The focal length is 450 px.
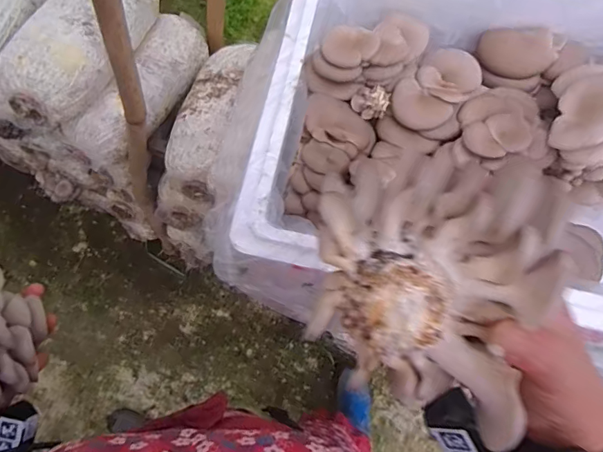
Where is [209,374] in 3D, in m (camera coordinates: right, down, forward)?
(-0.273, 0.433, 1.295)

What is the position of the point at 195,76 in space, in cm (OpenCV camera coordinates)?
(-20.9, -29.1, 83.8)

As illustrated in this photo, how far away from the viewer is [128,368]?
1268 mm

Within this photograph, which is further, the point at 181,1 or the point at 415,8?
the point at 181,1

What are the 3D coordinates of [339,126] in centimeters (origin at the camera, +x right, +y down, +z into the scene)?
(4.0, -11.6, 53.0)

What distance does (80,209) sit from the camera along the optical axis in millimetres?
1379

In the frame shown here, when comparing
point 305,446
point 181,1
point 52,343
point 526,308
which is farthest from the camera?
point 181,1

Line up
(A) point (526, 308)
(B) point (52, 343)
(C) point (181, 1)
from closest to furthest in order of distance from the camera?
(A) point (526, 308), (B) point (52, 343), (C) point (181, 1)

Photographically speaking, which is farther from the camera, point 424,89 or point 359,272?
point 424,89

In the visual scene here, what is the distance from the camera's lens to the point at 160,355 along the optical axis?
1289 mm

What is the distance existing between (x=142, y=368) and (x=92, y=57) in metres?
0.917

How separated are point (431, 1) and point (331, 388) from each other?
1.030 m

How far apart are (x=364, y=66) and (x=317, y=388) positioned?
3.280ft

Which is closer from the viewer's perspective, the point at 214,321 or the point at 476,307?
the point at 476,307

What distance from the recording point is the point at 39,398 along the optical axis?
3.974ft

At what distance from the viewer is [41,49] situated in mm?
648

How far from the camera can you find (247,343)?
52.20 inches

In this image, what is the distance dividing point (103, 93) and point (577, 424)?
2.451 feet

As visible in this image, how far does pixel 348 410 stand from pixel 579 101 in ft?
3.113

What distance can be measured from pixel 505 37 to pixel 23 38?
0.695 meters

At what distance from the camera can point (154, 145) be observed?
855 mm

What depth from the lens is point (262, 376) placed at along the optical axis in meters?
1.308

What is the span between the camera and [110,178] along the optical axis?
2.870ft
